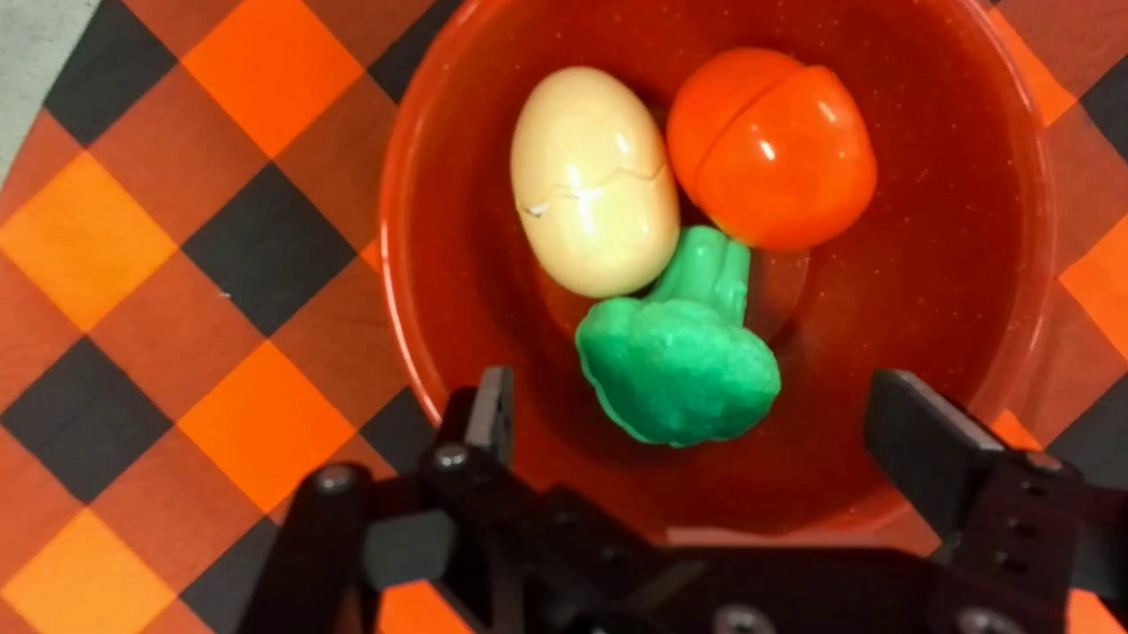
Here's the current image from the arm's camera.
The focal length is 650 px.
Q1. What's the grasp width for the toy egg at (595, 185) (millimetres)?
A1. About 42 millimetres

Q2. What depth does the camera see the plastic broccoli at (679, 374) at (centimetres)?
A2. About 16.6 centimetres

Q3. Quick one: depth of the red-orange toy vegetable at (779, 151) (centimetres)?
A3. About 15.7 centimetres

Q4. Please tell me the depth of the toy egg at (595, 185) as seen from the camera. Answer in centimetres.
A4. About 16.7 centimetres

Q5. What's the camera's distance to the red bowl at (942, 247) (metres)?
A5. About 0.174 metres

